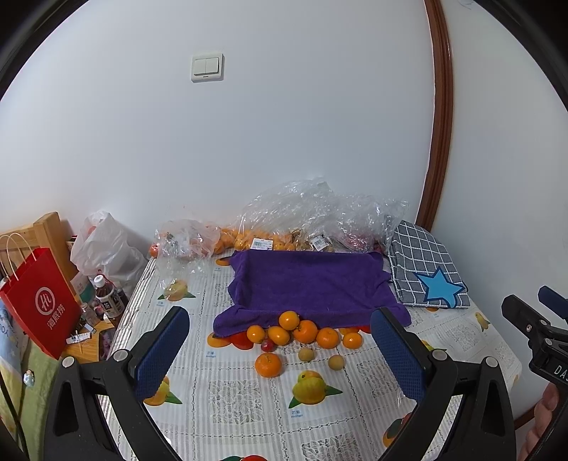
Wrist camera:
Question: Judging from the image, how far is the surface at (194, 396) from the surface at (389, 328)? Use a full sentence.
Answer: Taking depth into account, the surface at (194, 396) and the surface at (389, 328) are 30.9 centimetres apart.

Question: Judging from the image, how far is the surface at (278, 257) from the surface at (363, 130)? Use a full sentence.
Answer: Taking depth into account, the surface at (278, 257) and the surface at (363, 130) are 47.4 centimetres apart.

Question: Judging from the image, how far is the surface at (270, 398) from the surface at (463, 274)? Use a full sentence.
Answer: Taking depth into account, the surface at (270, 398) and the surface at (463, 274) are 73.4 centimetres apart.

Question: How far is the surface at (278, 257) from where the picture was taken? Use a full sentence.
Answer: The surface at (278, 257) is at a depth of 54.8 centimetres.

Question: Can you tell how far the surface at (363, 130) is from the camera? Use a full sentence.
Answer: By my estimate, the surface at (363, 130) is 57.9 centimetres from the camera.

